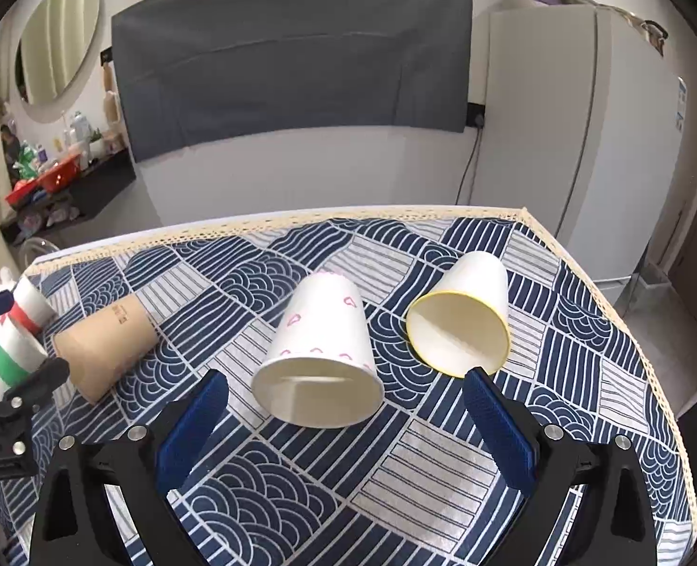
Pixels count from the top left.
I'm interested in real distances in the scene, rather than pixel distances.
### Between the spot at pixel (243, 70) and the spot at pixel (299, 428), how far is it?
~0.906 m

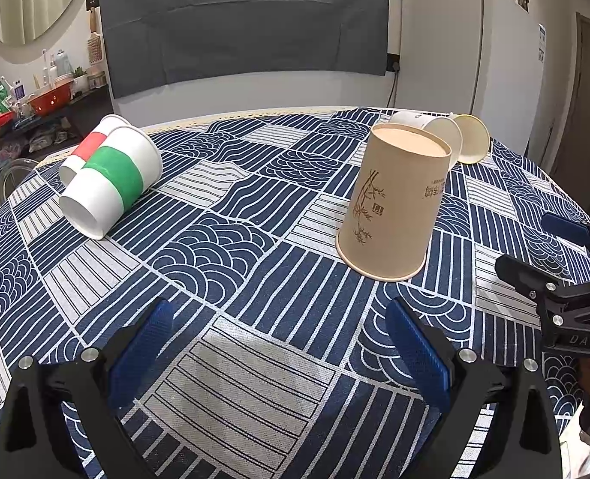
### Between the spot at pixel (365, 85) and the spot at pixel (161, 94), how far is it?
~0.857 m

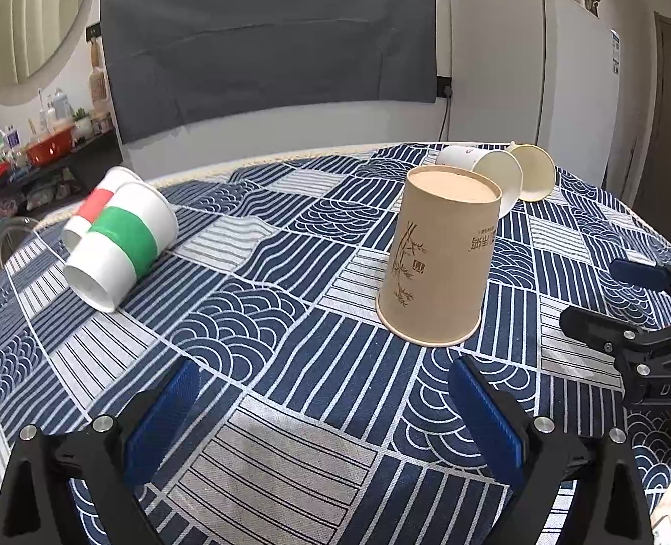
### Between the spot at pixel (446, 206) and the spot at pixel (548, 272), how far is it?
~0.164 m

